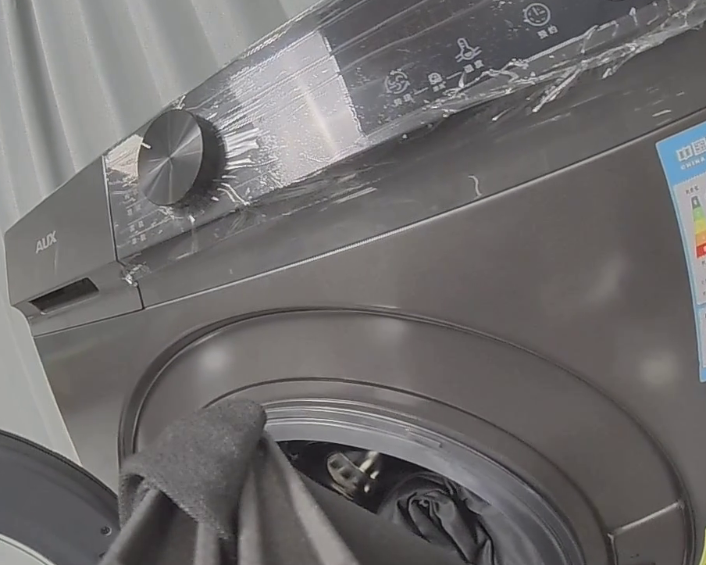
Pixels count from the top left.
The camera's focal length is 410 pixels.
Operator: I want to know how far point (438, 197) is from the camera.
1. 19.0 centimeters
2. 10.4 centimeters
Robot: 1.
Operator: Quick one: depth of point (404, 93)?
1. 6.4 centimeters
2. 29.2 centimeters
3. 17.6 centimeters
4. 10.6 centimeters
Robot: 3.
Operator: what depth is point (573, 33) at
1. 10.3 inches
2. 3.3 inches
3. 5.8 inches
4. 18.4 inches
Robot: 3.
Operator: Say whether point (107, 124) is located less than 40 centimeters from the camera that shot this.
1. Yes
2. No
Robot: 2.
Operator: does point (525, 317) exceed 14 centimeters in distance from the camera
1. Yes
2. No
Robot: 1.
